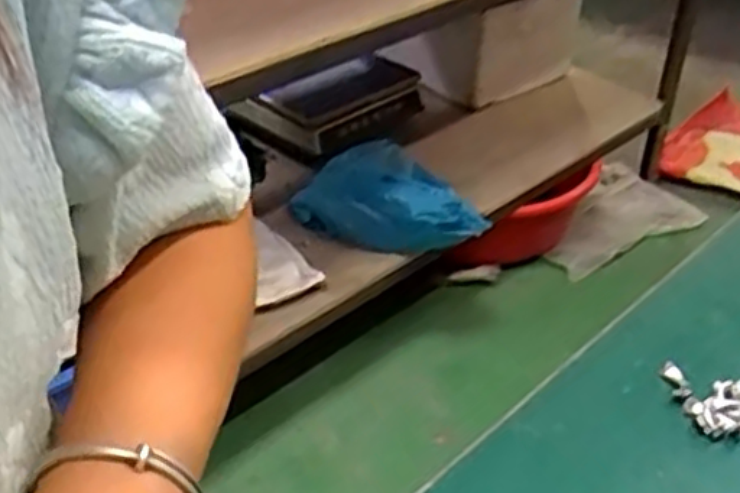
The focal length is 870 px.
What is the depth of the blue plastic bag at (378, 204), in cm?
131.9
